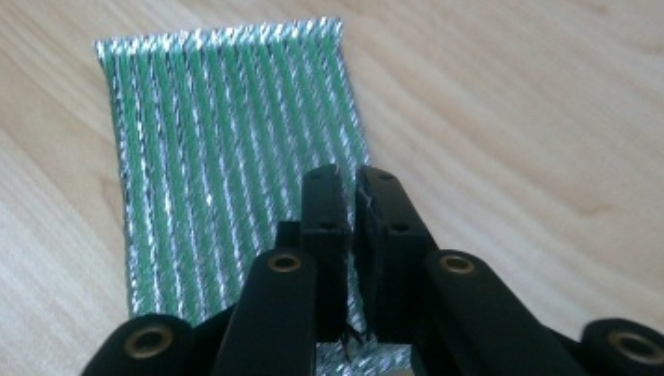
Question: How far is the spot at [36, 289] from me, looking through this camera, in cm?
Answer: 12.2 centimeters

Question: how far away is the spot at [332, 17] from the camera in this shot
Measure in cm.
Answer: 17.9 centimeters

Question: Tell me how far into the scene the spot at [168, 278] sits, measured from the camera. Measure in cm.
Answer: 13.0 centimeters

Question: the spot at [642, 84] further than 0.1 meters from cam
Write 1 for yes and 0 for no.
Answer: 1

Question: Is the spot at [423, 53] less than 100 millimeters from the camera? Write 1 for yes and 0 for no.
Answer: 0

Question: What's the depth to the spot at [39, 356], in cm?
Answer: 11.6 centimeters

